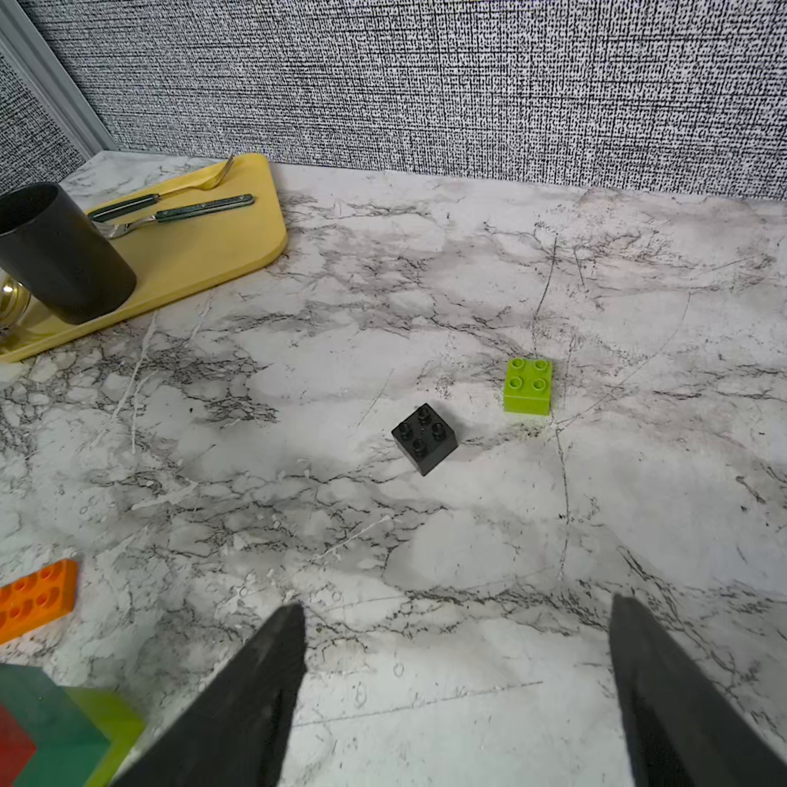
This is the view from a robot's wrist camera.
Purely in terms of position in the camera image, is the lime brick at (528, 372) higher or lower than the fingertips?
The lime brick at (528, 372) is higher in the camera image.

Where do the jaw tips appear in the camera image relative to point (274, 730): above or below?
The jaw tips appear above point (274, 730) in the camera image.

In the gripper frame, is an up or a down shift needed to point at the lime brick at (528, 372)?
Go down.

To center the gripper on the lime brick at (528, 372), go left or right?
Right, no doubt.

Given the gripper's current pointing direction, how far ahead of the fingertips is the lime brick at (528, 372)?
Approximately 22 centimetres.

